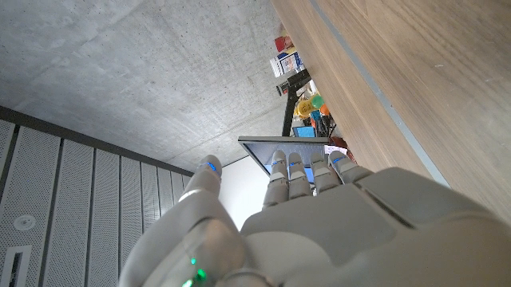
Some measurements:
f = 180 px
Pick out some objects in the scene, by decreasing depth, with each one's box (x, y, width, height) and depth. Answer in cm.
1. yellow bottle: [295, 94, 29, 24]; 115.0 cm
2. green round lid: [311, 94, 13, 14]; 105.2 cm
3. black computer monitor: [238, 136, 91, 47]; 80.8 cm

